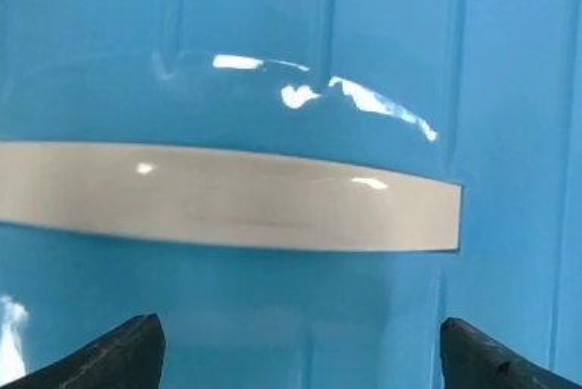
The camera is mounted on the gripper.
> My fingers vs the blue bin at pixel x=511, y=40: how far apart, left to right, in millimetres?
Best guess: 65 mm right.
> Would a 40 mm advance of the TCP along its approach vector fall short of the blue bin at pixel x=511, y=40? (Y/N)
Y
